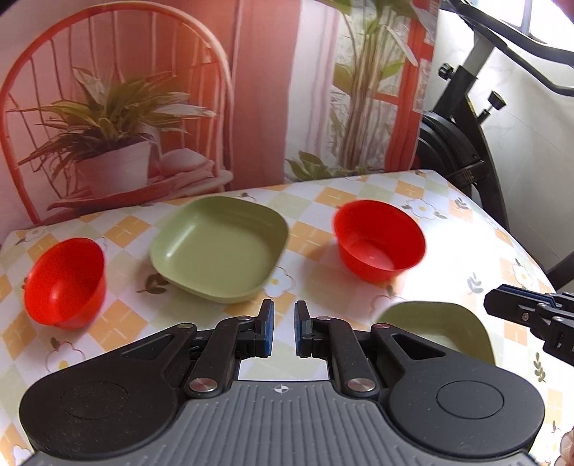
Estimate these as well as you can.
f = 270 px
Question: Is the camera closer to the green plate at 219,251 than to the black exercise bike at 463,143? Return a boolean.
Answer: true

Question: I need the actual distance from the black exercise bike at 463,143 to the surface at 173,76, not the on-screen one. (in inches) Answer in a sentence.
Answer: The distance from the black exercise bike at 463,143 to the surface at 173,76 is 28.6 in.

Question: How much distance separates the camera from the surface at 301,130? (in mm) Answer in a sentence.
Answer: Seen from the camera, the surface at 301,130 lies at a depth of 518 mm.

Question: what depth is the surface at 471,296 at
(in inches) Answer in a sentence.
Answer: The surface at 471,296 has a depth from the camera of 11.7 in.

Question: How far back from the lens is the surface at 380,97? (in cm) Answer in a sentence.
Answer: Measured from the camera, the surface at 380,97 is 52.1 cm away.

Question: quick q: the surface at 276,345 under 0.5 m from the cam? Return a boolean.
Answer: true

